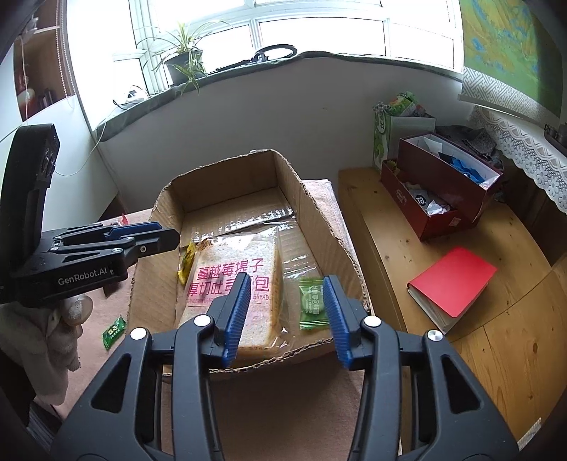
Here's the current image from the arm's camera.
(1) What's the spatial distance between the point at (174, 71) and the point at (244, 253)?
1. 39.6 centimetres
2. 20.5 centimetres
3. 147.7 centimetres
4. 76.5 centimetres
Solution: 4
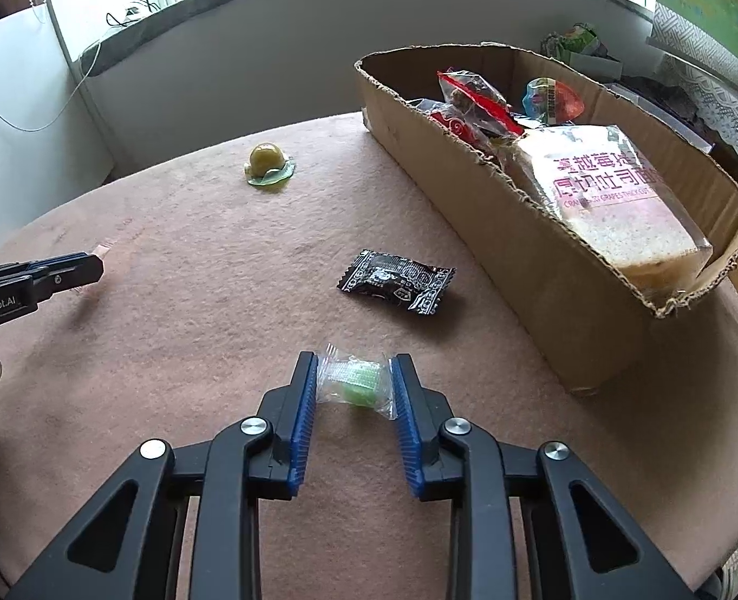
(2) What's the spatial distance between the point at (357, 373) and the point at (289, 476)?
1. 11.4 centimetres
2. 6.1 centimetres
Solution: 2
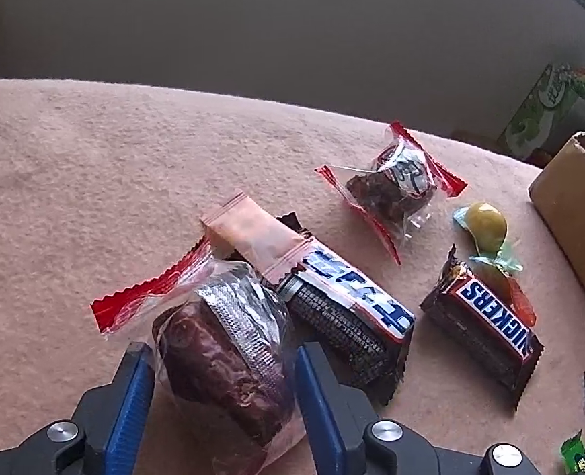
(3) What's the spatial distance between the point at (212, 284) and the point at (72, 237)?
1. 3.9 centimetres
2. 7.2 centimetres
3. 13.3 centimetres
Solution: 2
